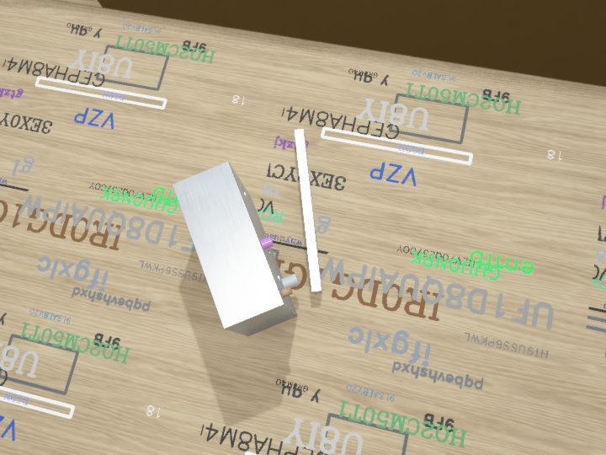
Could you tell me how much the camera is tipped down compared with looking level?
About 75 deg
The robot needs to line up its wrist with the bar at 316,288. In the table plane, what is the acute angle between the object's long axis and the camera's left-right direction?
About 84 deg
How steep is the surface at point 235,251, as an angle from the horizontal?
About 0 deg
